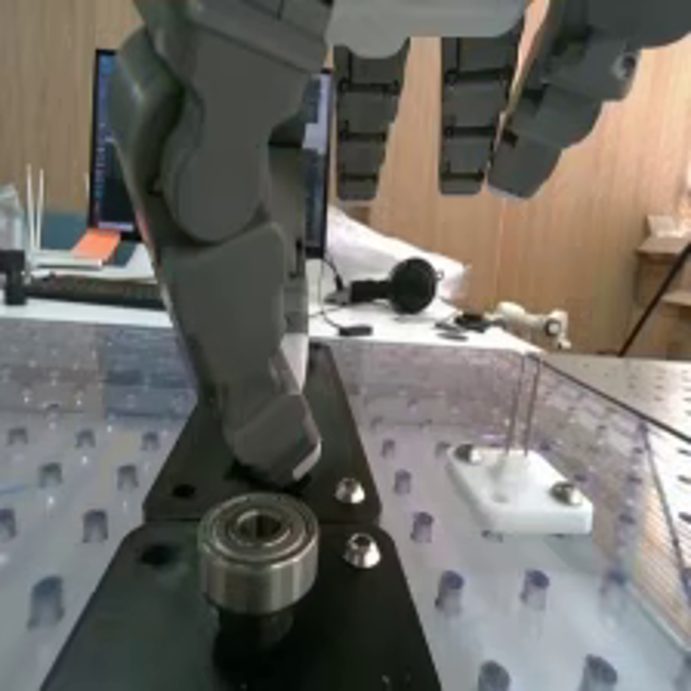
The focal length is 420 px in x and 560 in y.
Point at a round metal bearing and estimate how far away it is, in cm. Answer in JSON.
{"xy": [260, 547], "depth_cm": 7.9}
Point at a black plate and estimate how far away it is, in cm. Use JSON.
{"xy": [362, 618], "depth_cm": 8.8}
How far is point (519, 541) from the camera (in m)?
0.132
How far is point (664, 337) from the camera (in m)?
2.650
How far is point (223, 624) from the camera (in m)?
0.082
